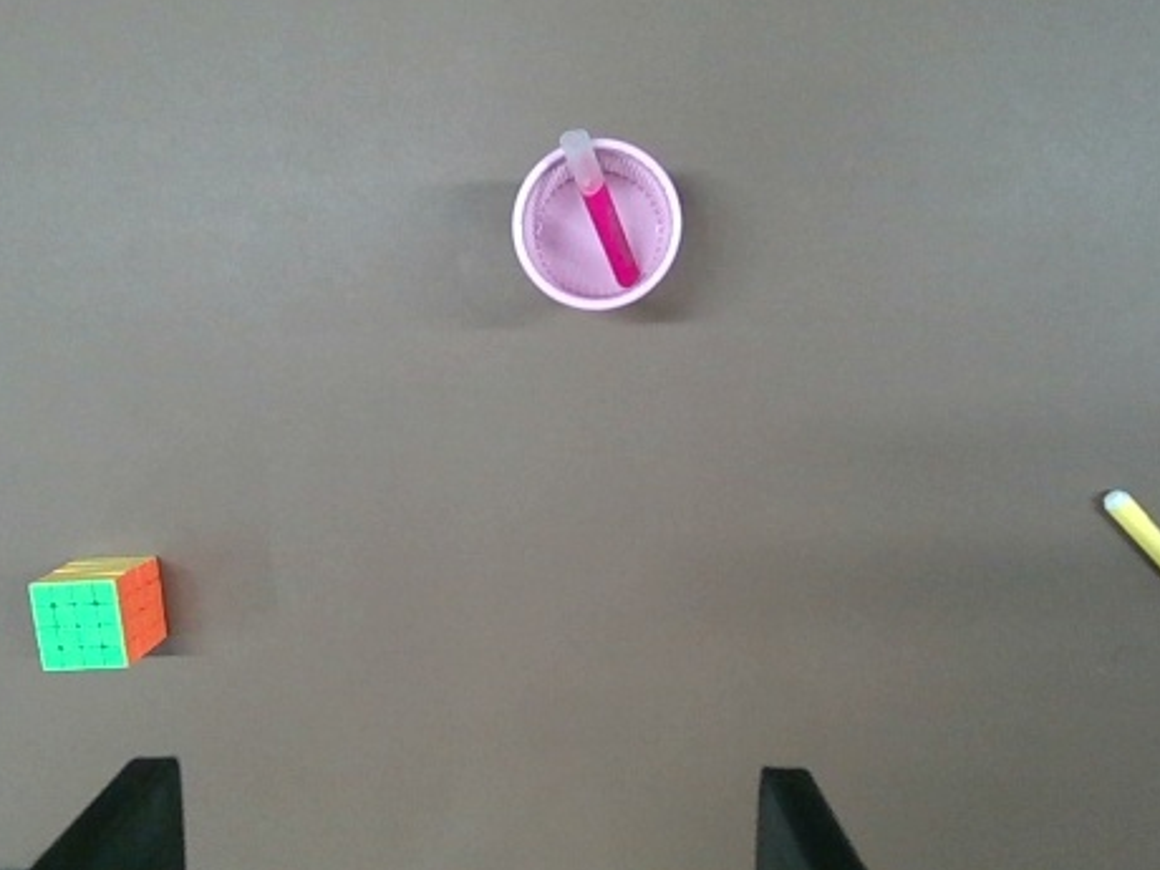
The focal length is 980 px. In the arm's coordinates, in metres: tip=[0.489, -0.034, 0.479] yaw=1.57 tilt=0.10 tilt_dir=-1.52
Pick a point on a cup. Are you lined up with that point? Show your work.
Cup: pixel (530, 255)
Spot straight below the gripper: (589, 479)
Error right in the picture ≈ -0.026 m
Error up in the picture ≈ 0.136 m
Picture right, in the arm's axes = (cos(yaw), sin(yaw)) = (cos(1.57), sin(1.57)) = (0.001, 1.000)
Picture up, in the arm's axes = (-sin(yaw), cos(yaw)) = (-1.000, 0.001)
Move = error right × picture right + error up × picture up = -0.026 × (0.001, 1.000) + 0.136 × (-1.000, 0.001) = (-0.136, -0.026) m
New position = tip + move = (0.489, -0.034) + (-0.136, -0.026) = (0.353, -0.060) m
Distance to move = √((-0.136)² + (-0.026)²) = 0.138 m
Lined up (within 0.02 m)? 0.138 ≥ 0.02, so no
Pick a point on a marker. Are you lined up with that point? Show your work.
Marker: pixel (611, 240)
Spot straight below the gripper: (589, 479)
Error right in the picture ≈ 0.018 m
Error up in the picture ≈ 0.147 m
Picture right, in the arm's axes = (cos(yaw), sin(yaw)) = (cos(1.57), sin(1.57)) = (0.001, 1.000)
Picture up, in the arm's axes = (-sin(yaw), cos(yaw)) = (-1.000, 0.001)
Move = error right × picture right + error up × picture up = 0.018 × (0.001, 1.000) + 0.147 × (-1.000, 0.001) = (-0.147, 0.018) m
New position = tip + move = (0.489, -0.034) + (-0.147, 0.018) = (0.342, -0.016) m
Distance to move = √((-0.147)² + 0.018²) = 0.148 m
Lined up (within 0.02 m)? 0.148 ≥ 0.02, so no
